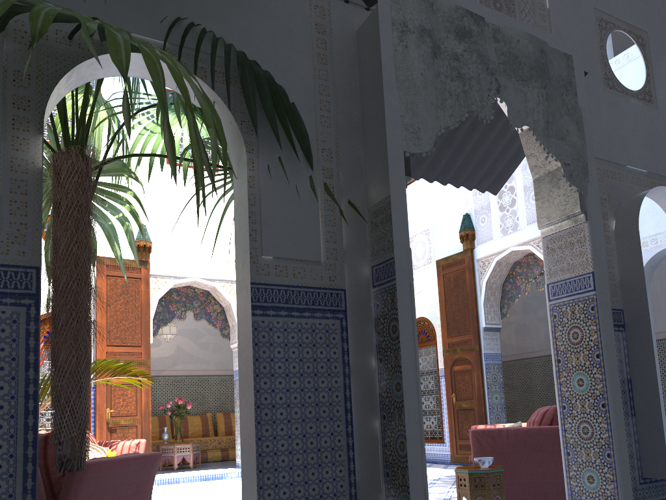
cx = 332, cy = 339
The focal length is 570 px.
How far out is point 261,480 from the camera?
2057mm

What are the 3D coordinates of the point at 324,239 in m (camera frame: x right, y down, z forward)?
(-0.04, -0.41, 2.33)

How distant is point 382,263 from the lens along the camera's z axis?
2349mm

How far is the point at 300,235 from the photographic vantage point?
2.27m

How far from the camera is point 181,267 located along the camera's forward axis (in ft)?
22.1

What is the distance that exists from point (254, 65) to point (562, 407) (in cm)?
212

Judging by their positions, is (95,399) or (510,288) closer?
(95,399)

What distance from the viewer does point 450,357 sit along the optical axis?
686 cm

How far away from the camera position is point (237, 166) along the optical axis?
2.13m

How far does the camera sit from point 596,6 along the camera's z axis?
3505mm

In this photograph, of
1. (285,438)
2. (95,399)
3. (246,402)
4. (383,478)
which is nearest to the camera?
(246,402)

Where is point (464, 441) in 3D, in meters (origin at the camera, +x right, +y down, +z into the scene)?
(1.54, 1.18, 6.65)

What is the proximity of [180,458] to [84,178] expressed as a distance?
547 cm

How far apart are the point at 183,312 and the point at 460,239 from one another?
3.47 metres

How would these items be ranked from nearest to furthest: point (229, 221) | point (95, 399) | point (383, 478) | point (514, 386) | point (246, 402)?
point (246, 402) < point (383, 478) < point (95, 399) < point (229, 221) < point (514, 386)

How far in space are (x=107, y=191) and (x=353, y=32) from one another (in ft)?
4.92

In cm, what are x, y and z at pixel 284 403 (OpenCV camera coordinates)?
(-18, 24, 214)

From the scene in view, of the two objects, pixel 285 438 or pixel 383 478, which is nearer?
pixel 285 438

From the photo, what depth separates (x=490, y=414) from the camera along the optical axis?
21.1 ft

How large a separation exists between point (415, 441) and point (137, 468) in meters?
1.36

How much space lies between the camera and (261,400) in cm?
210

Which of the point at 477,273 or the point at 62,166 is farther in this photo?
the point at 477,273

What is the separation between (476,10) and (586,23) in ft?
4.37
